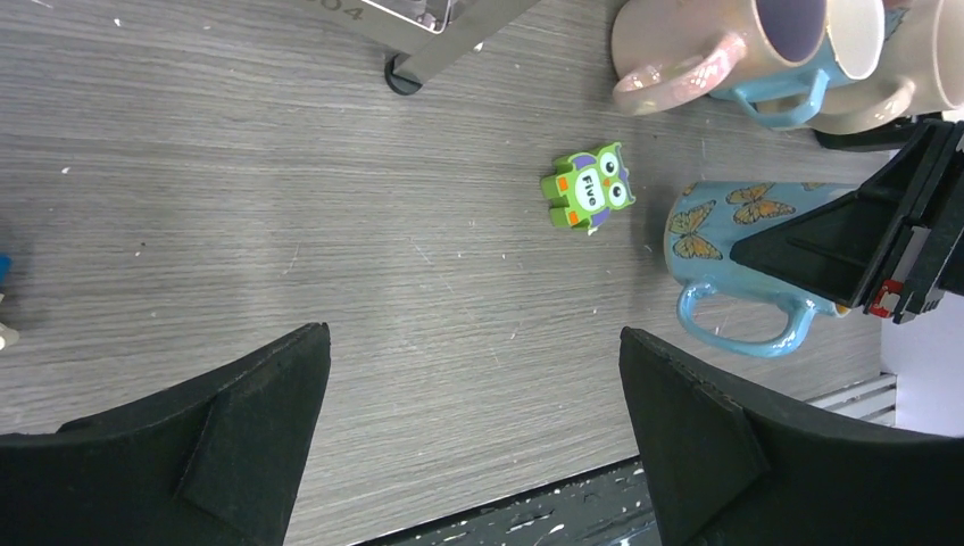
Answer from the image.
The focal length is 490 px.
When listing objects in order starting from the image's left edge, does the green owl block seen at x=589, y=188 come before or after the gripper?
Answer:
after
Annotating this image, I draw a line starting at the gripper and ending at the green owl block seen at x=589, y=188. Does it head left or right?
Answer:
right
